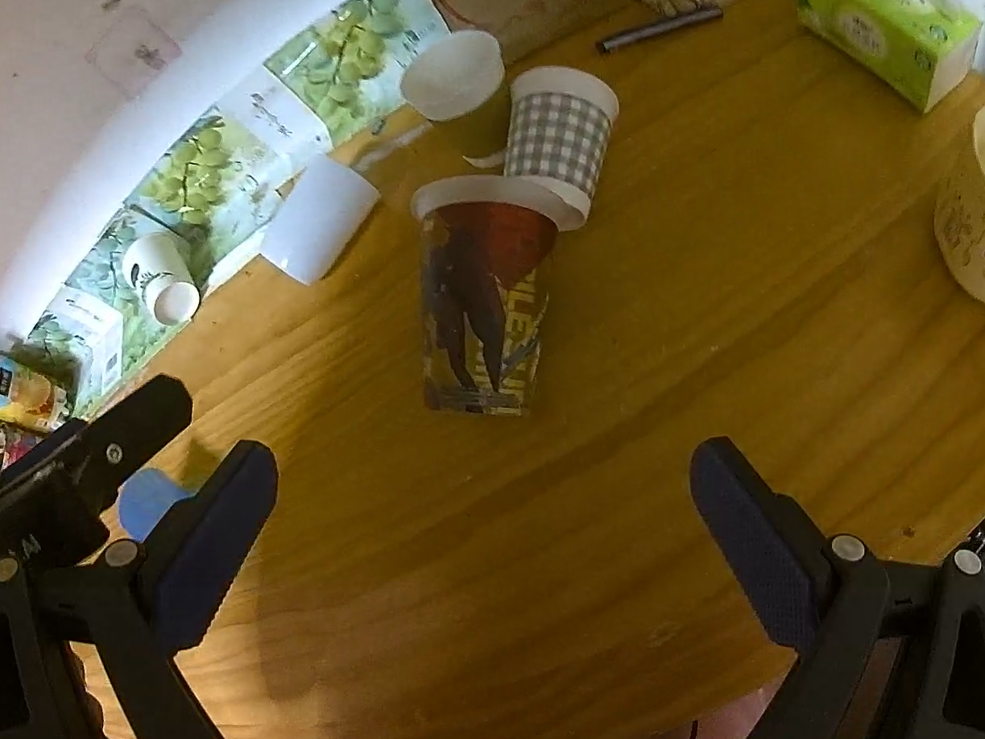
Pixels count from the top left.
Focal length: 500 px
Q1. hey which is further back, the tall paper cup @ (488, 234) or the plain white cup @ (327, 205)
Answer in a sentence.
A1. Of the tall paper cup @ (488, 234) and the plain white cup @ (327, 205), the one with the larger depth is the plain white cup.

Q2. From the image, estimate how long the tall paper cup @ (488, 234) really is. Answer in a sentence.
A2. Measured along its longest side, the tall paper cup @ (488, 234) is about 4.6 in.

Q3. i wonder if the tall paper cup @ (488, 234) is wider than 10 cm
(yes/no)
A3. no

